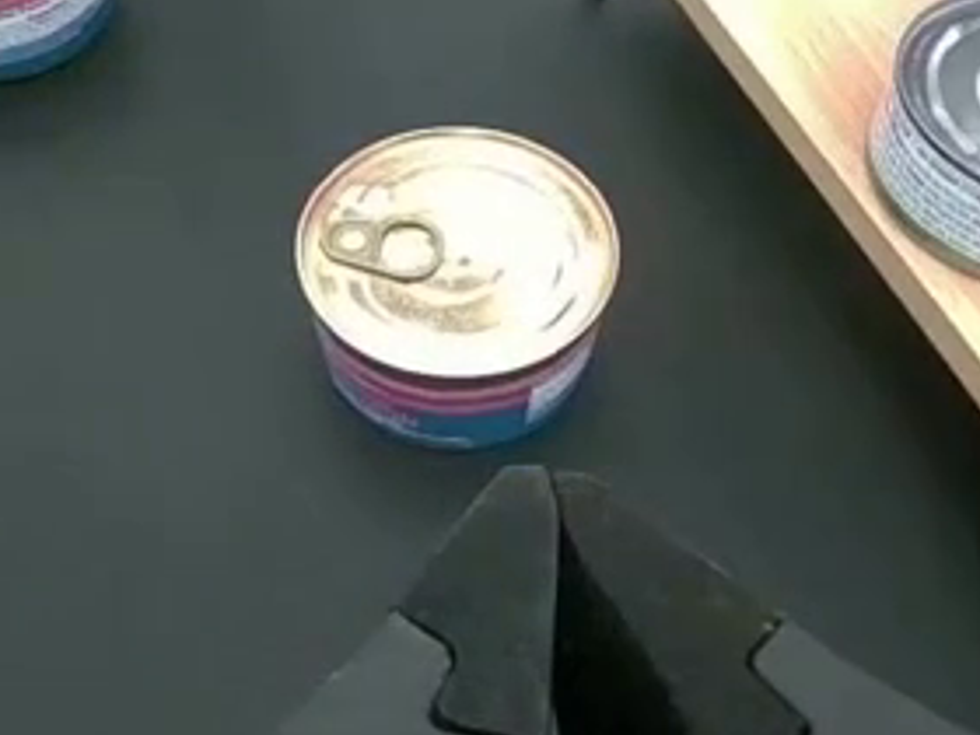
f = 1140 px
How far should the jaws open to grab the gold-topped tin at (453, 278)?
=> 81 mm or so.
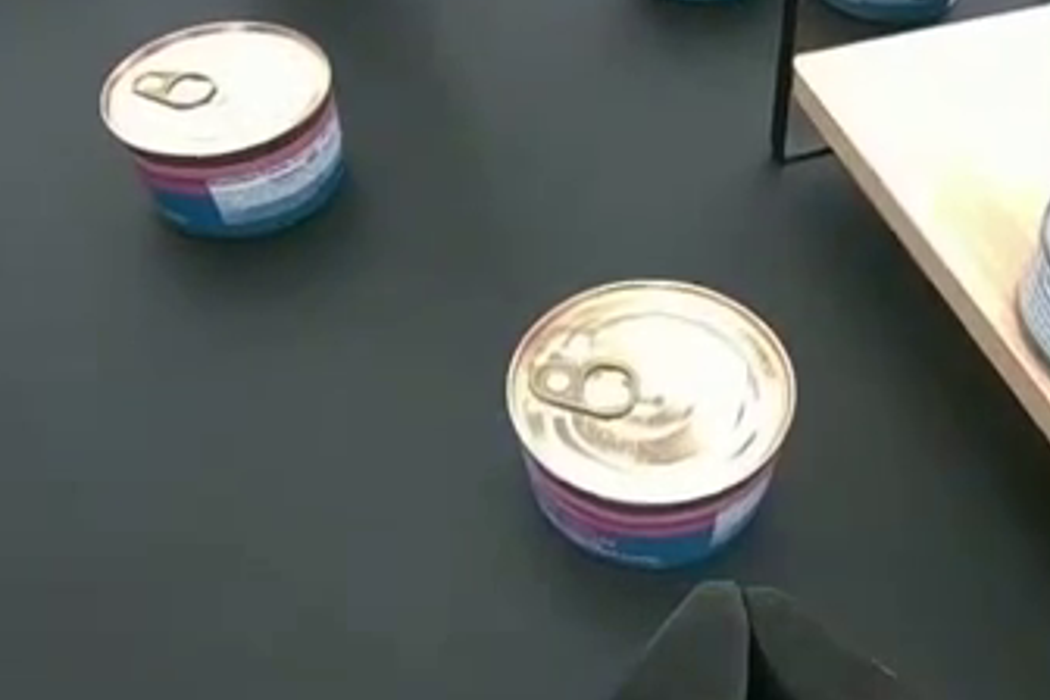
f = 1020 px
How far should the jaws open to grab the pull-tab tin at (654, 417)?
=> 84 mm or so.
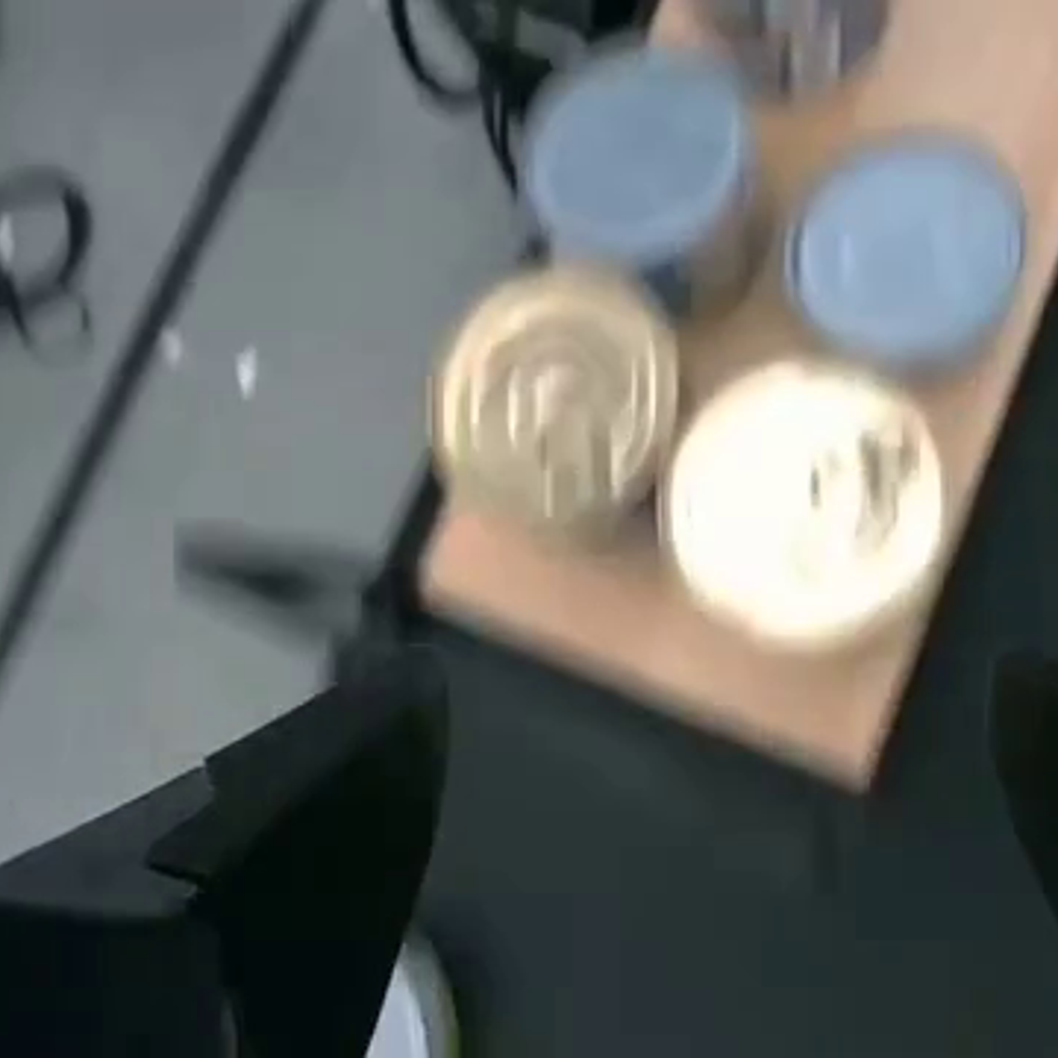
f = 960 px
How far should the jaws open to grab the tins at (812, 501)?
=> 82 mm or so.
